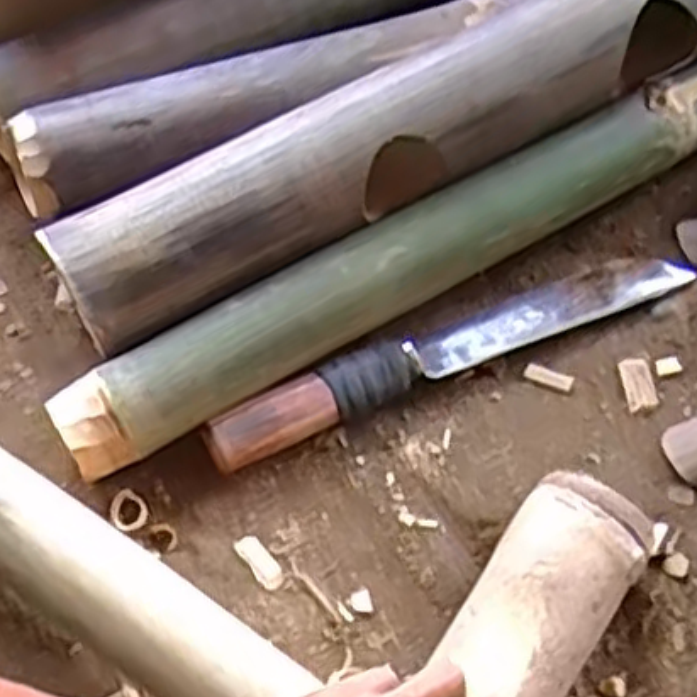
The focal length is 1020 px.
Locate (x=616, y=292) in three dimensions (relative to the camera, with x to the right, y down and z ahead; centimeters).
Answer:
(18.2, -3.8, 69.2)

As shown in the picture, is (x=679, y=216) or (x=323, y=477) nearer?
(x=323, y=477)

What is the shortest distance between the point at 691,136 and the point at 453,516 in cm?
32.1

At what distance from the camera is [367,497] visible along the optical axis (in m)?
0.617

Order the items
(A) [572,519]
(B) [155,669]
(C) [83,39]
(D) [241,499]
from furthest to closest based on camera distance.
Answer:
(C) [83,39] → (D) [241,499] → (A) [572,519] → (B) [155,669]

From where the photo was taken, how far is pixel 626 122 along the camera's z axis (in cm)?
69.4

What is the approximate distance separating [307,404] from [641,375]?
0.736ft

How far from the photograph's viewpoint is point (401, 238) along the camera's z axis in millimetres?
640

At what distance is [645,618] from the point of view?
592 mm

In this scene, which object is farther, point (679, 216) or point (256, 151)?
point (679, 216)

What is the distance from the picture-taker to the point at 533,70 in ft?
2.127

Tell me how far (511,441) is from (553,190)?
0.169 meters

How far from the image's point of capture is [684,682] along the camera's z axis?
57.6 cm

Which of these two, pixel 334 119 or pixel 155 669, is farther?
pixel 334 119

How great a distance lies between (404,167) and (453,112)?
45 millimetres

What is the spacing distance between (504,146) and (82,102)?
269mm

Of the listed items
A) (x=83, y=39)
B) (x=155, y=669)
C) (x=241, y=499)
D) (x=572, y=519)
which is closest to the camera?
(x=155, y=669)

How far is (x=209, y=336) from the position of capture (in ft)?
1.985

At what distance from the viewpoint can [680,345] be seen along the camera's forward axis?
68.2cm

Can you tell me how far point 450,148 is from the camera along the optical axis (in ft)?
2.129

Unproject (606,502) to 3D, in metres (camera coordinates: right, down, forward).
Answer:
(0.143, 0.085, 0.563)

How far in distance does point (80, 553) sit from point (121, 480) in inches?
3.95

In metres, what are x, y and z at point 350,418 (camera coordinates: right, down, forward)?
(0.001, 0.044, 0.640)
